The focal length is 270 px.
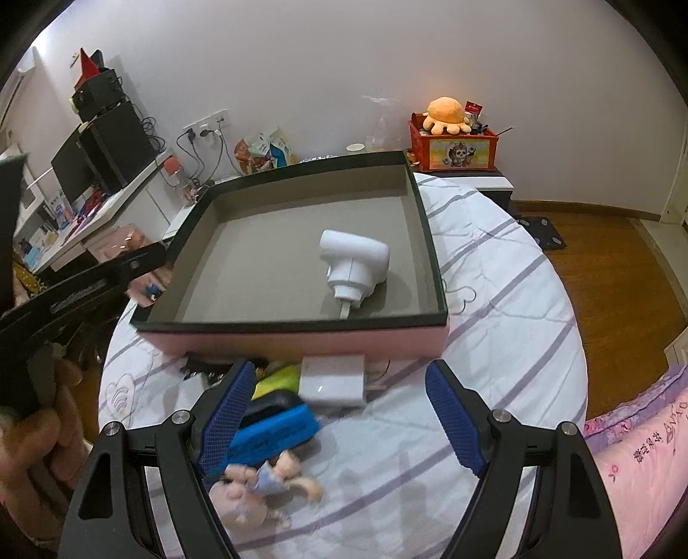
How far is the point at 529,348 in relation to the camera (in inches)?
6.75

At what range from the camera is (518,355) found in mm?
171

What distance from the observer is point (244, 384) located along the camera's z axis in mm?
100

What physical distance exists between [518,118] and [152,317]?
57.97 inches

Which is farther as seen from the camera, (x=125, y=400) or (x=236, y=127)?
(x=236, y=127)

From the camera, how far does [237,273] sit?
288 millimetres

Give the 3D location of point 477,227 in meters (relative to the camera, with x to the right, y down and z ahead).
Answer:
(0.154, -0.075, 0.259)

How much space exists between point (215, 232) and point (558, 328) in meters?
0.431

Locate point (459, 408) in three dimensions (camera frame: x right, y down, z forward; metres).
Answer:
(0.041, 0.039, 0.079)

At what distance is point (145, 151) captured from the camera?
854 mm

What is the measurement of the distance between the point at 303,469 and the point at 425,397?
10.1 cm

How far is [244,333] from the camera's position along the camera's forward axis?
0.181m

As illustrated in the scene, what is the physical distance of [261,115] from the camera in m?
0.923

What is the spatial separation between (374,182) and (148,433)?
1.102 ft

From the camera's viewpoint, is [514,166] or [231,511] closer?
[231,511]

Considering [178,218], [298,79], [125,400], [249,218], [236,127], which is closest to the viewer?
[125,400]

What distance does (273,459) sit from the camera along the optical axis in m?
0.149
